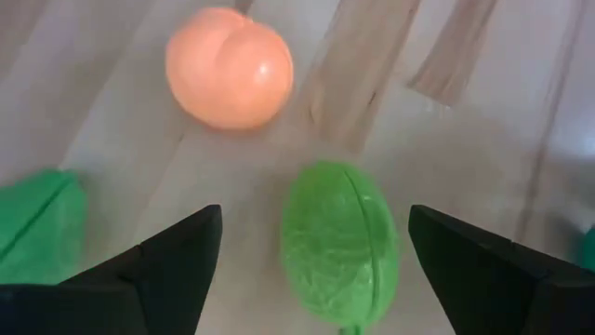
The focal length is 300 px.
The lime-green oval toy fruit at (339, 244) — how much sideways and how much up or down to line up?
0.6 centimetres to the right and 1.2 centimetres down
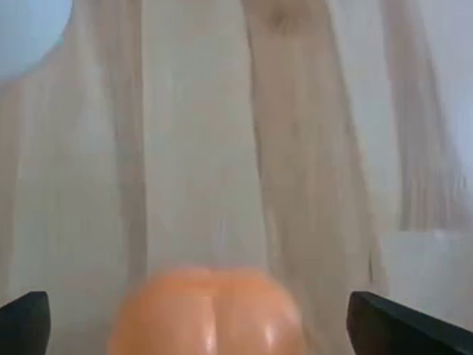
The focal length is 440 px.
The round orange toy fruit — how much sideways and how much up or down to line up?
0.3 centimetres to the left and 0.6 centimetres down
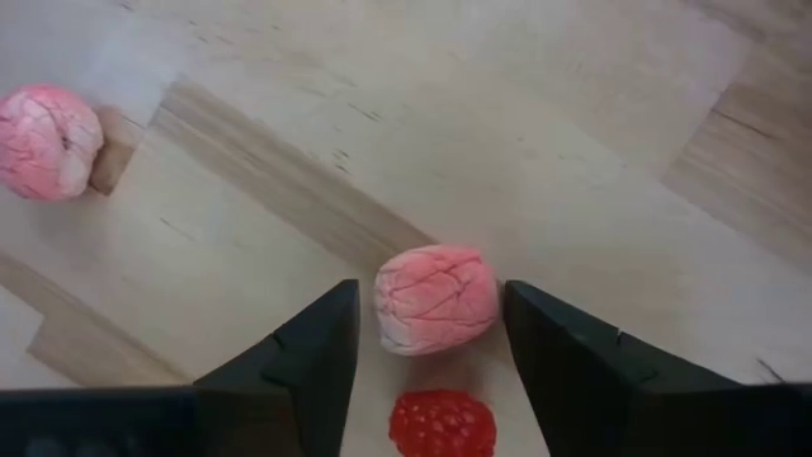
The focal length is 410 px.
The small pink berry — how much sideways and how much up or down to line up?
0.3 centimetres to the left and 0.4 centimetres up
